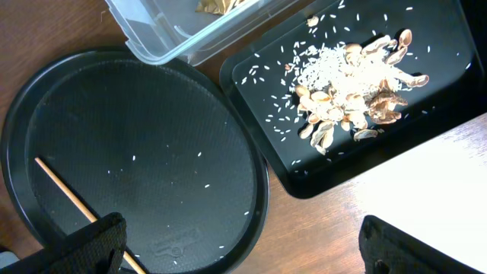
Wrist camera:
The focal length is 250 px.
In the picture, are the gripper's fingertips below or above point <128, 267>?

above

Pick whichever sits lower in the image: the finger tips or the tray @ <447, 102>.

the finger tips

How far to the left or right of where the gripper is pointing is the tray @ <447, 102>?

right: 24.1 cm

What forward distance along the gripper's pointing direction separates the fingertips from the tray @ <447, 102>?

20.8 cm

